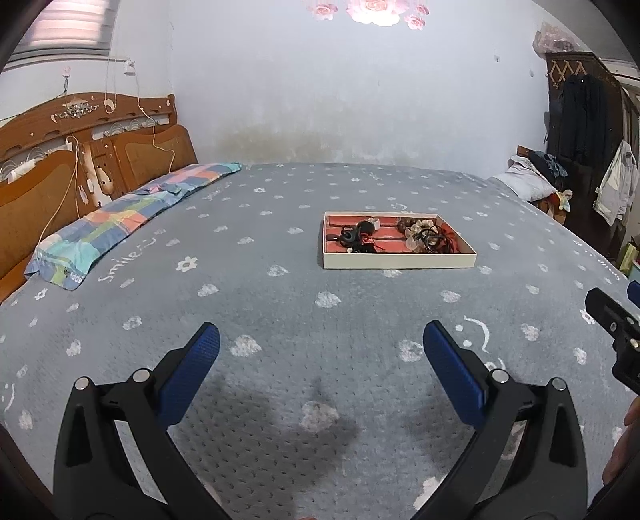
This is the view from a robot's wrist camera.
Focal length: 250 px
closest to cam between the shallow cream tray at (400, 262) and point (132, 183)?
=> The shallow cream tray at (400, 262)
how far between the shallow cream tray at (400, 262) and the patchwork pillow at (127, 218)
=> Roughly 0.817 m
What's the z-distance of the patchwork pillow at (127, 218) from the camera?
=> Roughly 0.629 m
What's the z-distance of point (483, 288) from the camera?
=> Roughly 0.394 m
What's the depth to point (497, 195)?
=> Roughly 1.050 m
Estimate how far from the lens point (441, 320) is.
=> Roughly 0.333 m
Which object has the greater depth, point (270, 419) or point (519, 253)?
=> Point (519, 253)
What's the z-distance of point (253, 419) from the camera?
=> Roughly 0.206 m
